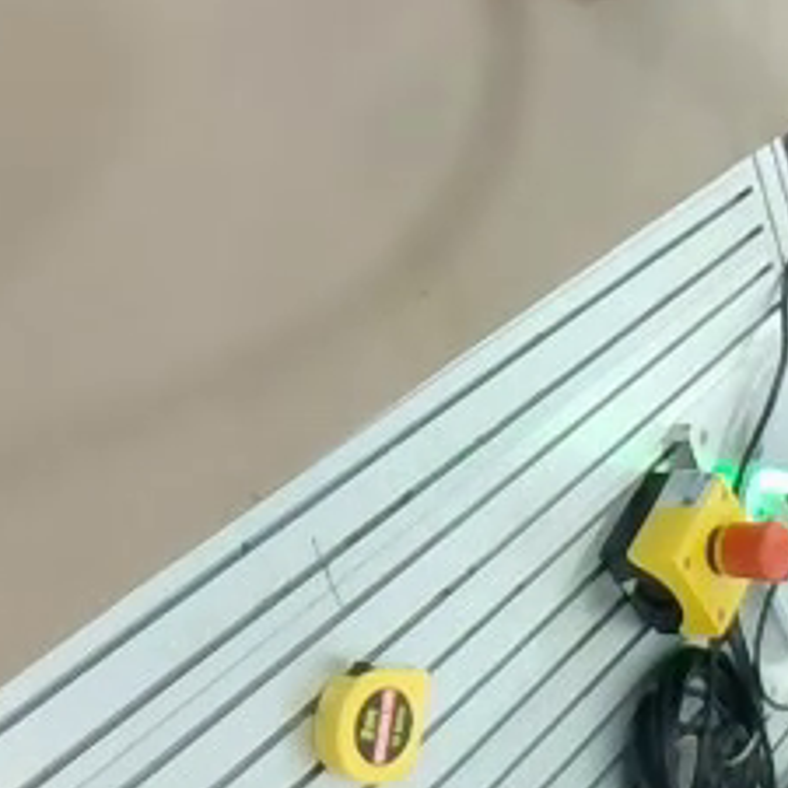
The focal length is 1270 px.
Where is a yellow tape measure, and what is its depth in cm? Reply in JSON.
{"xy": [372, 723], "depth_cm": 63.5}
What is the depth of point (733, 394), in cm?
87.5
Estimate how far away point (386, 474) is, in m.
0.658
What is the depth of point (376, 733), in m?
0.636
